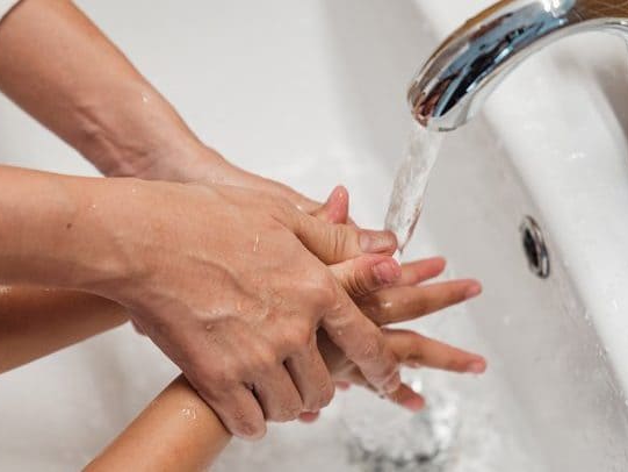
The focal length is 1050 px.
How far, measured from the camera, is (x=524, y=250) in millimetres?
866

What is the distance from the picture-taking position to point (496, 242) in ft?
3.10

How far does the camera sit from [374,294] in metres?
0.80

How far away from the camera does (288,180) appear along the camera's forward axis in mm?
1171

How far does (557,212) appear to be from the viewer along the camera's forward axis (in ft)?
2.52

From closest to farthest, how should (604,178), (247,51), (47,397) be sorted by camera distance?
(604,178) < (47,397) < (247,51)

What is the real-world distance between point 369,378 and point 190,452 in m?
0.16

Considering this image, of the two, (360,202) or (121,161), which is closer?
(121,161)

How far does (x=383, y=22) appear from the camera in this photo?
1029 mm

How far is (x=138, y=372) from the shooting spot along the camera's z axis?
102 cm

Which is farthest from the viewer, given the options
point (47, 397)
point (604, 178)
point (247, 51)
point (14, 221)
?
point (247, 51)

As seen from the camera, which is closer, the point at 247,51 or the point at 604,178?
the point at 604,178

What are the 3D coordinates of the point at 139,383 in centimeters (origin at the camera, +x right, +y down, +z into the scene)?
(-17, 14, 102)

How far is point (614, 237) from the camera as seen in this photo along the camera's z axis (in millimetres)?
747

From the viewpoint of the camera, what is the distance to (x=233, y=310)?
68 cm

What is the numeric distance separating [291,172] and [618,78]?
0.45 m

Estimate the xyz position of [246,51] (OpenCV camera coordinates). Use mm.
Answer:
(-73, -199, 1134)

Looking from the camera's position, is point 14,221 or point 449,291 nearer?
point 14,221

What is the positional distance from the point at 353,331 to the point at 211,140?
0.47 metres

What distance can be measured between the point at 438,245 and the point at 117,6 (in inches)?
16.0

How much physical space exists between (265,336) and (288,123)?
526mm

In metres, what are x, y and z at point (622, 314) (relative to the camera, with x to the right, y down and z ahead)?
(0.21, 0.05, 0.72)

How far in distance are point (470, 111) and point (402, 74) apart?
0.41 meters
